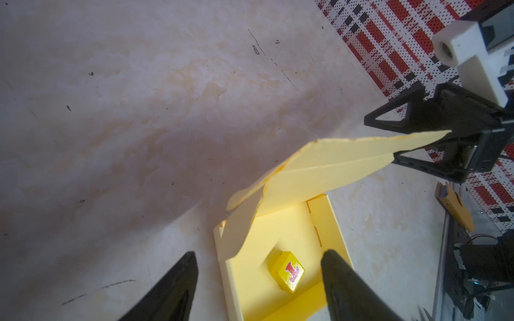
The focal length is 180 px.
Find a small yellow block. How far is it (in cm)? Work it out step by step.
Position in the image: (286, 270)
Edges: (275, 262), (299, 280)
Apparent size = √((299 - 275)² + (280 - 262)²) = 30 px
Real size ≈ 3.3 cm
Depth = focal length · real size / apparent size = 180 · 3.3 / 30 = 19.8 cm
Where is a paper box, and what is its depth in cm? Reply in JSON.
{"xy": [282, 217], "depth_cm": 25.3}
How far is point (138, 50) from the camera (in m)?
0.247
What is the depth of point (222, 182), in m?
0.233
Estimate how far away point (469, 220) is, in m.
0.478
